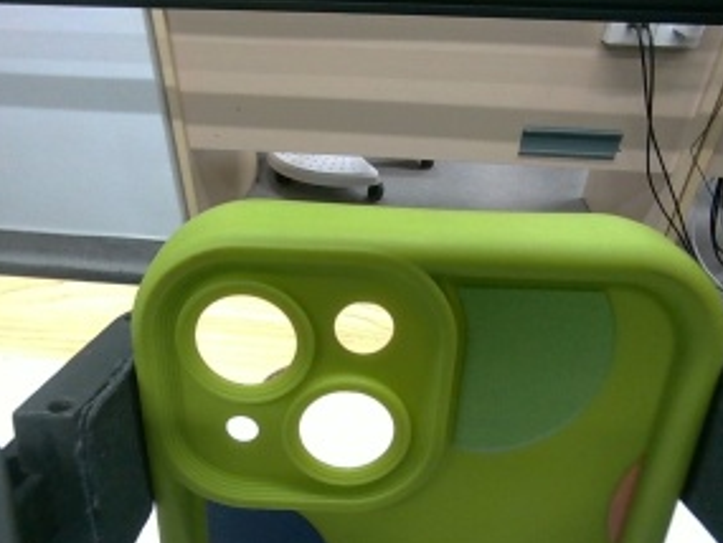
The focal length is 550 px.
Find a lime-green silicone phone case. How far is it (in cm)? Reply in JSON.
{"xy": [539, 379], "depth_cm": 7.7}
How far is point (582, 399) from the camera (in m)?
0.078
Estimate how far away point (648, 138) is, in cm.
117.9
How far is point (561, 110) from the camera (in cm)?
117.8
